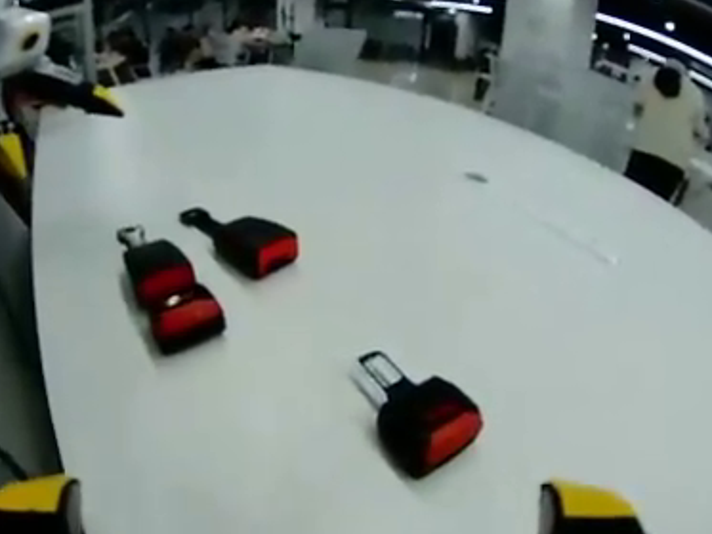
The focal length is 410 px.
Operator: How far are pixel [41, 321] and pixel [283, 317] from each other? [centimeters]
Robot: 20.8 cm
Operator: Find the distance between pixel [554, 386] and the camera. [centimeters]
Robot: 27.3 cm
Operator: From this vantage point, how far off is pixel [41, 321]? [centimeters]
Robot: 25.6 cm
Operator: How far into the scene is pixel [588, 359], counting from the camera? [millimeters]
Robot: 302 mm
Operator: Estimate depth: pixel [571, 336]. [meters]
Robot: 0.324 m
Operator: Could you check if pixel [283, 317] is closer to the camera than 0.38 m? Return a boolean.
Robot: True
